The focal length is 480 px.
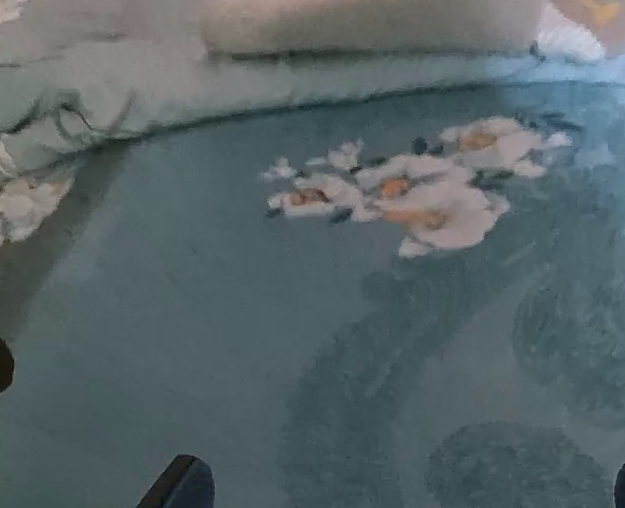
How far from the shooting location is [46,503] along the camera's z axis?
9.03 inches

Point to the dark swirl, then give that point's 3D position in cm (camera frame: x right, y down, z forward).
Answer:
[492,488], at (7.1, 9.5, 16.6)

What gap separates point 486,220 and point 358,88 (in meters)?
0.194

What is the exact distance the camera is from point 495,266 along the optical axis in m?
0.246

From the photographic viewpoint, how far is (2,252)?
46.5 centimetres

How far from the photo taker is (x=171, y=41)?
0.499 m

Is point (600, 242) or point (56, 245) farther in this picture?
point (56, 245)

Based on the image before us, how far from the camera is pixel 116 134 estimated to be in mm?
492

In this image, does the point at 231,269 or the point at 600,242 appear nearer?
the point at 600,242

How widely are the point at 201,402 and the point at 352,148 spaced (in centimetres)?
22.1

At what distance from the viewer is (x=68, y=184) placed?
502mm

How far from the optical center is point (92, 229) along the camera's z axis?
41.1 cm

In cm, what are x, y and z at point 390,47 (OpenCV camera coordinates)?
(5.7, -17.3, 36.7)

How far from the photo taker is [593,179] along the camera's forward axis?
26.9 centimetres

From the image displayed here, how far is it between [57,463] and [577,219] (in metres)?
0.354

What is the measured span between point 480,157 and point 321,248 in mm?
130

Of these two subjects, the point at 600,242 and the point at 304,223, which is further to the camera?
the point at 304,223

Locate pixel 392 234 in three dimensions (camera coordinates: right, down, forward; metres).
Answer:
(0.048, -0.012, 0.288)
